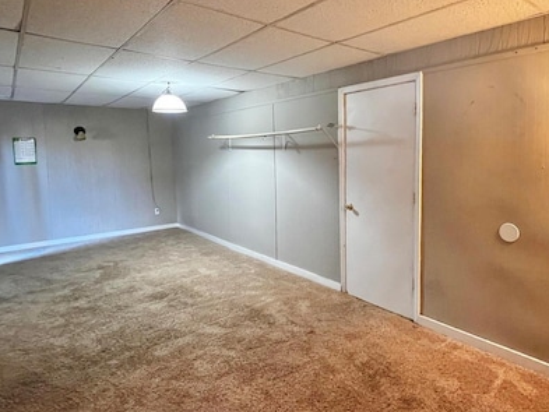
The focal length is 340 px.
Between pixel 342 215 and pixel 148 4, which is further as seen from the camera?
pixel 342 215

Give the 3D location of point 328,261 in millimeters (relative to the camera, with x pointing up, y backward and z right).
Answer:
(-601, -3874, 642)

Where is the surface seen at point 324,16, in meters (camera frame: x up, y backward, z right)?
(1.21, -2.06, 0.33)

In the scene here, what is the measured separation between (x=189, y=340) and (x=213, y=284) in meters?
1.23

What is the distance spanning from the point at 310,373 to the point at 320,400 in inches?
10.3

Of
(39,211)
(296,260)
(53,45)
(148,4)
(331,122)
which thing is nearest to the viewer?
(148,4)

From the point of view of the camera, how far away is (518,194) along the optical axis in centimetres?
219

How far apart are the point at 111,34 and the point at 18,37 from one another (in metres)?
0.70

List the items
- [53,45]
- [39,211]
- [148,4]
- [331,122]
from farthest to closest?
1. [39,211]
2. [331,122]
3. [53,45]
4. [148,4]

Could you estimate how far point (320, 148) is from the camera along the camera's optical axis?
149 inches

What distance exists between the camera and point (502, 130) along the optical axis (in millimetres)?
2222

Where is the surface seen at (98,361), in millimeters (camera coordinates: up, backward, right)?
(-1105, -2786, -1249)

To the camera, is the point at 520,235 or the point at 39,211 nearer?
the point at 520,235

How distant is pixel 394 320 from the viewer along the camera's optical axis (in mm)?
3073

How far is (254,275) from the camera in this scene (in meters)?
4.40

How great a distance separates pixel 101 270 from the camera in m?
4.93

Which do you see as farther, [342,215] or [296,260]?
[296,260]

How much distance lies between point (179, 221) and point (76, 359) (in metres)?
4.87

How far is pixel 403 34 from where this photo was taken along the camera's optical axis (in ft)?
7.70

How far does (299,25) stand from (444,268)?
2.18 m

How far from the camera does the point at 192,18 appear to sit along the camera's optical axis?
216 cm

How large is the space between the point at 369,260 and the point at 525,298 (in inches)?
53.6

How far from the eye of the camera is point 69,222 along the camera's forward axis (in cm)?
658
